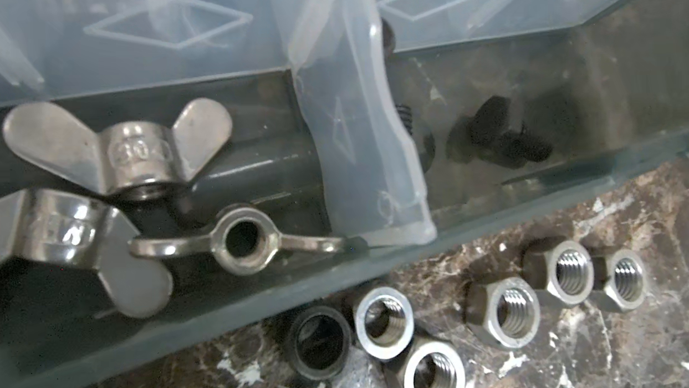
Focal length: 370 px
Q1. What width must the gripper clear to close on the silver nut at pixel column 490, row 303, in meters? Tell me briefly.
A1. The silver nut at pixel column 490, row 303 is approximately 0.027 m in width.

